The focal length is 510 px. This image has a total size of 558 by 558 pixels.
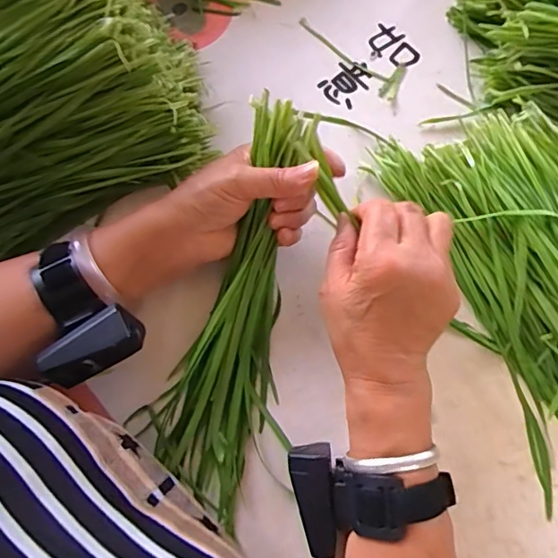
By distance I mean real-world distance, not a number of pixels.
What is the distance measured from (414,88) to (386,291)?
246 mm

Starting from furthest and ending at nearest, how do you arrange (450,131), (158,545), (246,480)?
(450,131) → (246,480) → (158,545)

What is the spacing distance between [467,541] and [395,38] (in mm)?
432

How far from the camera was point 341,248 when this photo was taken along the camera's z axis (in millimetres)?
348

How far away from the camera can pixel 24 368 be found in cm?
34.7

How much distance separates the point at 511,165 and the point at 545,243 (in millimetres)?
68

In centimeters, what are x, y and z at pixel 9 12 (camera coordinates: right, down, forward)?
(-17.6, -17.3, 33.1)

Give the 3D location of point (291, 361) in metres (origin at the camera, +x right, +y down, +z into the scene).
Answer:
(0.010, 0.066, 0.403)

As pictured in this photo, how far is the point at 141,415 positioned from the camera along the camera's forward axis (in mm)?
391

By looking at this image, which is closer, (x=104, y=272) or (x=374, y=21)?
(x=104, y=272)

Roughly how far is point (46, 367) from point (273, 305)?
0.547 ft

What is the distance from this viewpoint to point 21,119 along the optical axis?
35.2 centimetres

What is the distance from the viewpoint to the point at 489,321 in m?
0.40

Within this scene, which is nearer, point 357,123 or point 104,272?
point 104,272

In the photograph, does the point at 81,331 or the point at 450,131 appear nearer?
the point at 81,331

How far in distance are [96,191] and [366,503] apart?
305mm

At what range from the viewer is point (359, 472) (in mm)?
319

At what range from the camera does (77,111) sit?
36.4cm

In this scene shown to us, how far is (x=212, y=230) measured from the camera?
36.6 centimetres

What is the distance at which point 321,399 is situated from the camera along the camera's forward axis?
15.52 inches

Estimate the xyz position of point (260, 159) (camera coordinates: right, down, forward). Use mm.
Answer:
(-13, -85, 362)

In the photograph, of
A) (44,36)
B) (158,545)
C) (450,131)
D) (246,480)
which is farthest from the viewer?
(450,131)

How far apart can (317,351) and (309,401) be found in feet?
0.13
